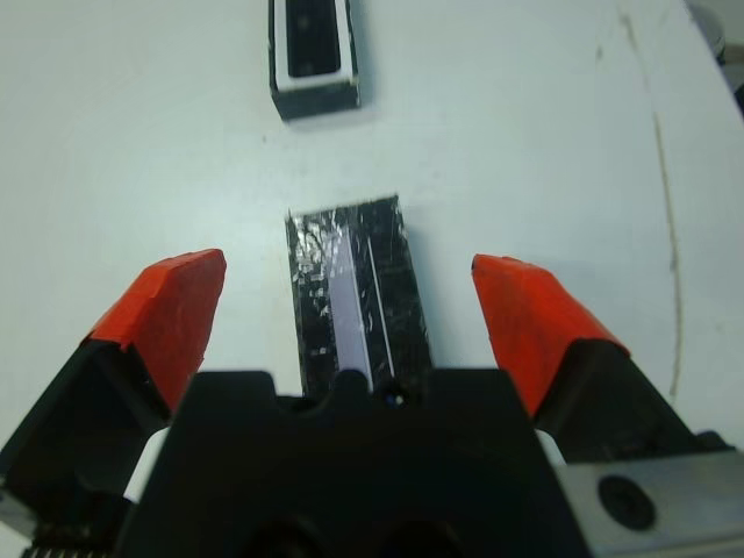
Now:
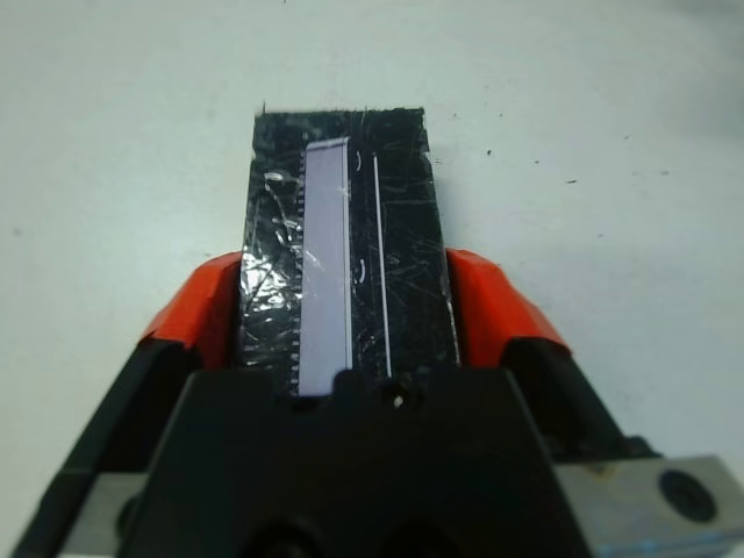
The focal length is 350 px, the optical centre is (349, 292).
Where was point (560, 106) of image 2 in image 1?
out of view
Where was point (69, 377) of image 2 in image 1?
[190, 87]
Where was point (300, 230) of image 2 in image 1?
moved
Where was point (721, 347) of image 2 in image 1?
[522, 31]
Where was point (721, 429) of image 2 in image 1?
[514, 66]
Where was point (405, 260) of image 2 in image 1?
moved
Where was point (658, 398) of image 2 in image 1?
[481, 56]
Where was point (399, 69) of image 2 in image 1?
out of view
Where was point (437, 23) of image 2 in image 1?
out of view
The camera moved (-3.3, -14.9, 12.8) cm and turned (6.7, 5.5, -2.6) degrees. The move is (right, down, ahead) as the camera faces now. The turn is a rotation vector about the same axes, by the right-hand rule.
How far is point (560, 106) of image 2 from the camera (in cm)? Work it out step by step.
Same point in image 1: out of view, so can't triangulate
Depth ≈ 15.5 cm
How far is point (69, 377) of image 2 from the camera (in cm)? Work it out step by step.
Same point in image 1: (190, 87)
Lens distortion: small
Corrected for the turn = (190, 87) rotated by (-6.7, -5.5, 2.6) degrees = (167, 123)
Disparity in y = 123 - 377 = -254 px
Pixels from centre = 123 - 292 = -169 px
Depth = (focal length · move down - pixels from centre · move ahead) / disparity = (350 · (-14.9) - (-169) · 12.8) / (-254) = (-5215 - (-2163.2)) / (-254) = -3051.8 / (-254) = 12.0 cm
